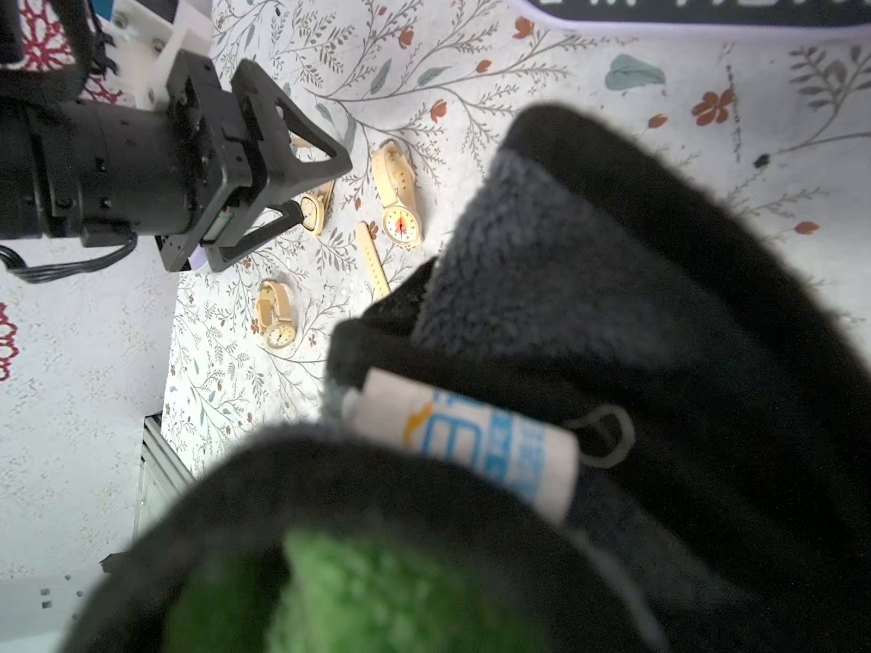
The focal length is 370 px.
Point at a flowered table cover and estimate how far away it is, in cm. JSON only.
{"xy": [798, 128], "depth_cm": 16.6}
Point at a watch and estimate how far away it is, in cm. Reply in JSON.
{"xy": [272, 302], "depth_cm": 41.5}
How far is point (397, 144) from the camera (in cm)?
28.6
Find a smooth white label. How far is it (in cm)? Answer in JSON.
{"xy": [410, 416], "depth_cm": 5.9}
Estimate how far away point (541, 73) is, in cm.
23.6
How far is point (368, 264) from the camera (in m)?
0.332
